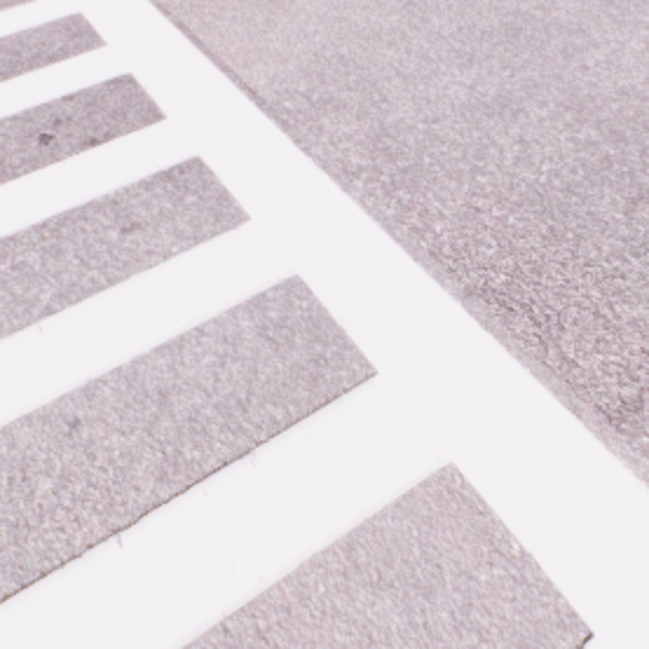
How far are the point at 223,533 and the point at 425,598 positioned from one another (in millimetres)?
830

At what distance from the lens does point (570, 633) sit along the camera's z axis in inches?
98.3

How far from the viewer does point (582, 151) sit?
4.12 m

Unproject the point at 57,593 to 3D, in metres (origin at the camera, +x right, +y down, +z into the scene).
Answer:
(-0.91, 0.95, 3.12)

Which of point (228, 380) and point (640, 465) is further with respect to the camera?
point (228, 380)

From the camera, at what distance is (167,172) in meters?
4.85

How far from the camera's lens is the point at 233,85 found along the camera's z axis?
17.8 ft

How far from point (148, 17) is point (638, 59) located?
4.07 meters

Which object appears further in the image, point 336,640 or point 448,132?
point 448,132

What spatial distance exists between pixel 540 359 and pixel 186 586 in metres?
1.63

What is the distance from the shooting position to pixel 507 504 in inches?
112

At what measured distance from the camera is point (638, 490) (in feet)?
8.98

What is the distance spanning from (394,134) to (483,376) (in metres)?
1.99

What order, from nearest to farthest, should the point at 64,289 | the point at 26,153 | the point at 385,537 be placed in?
the point at 385,537 < the point at 64,289 < the point at 26,153

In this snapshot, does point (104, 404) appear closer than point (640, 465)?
No

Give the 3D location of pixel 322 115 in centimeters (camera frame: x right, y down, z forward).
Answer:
(1, -138, 494)

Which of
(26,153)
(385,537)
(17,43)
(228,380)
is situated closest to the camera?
(385,537)

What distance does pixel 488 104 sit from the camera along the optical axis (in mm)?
4644

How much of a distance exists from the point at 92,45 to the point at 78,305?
3055 mm

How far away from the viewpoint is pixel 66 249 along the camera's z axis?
4520 mm

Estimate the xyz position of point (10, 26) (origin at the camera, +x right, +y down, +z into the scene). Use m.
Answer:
(-2.57, -2.56, 6.82)

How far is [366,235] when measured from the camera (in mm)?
4048

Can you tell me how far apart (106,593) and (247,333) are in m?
1.23
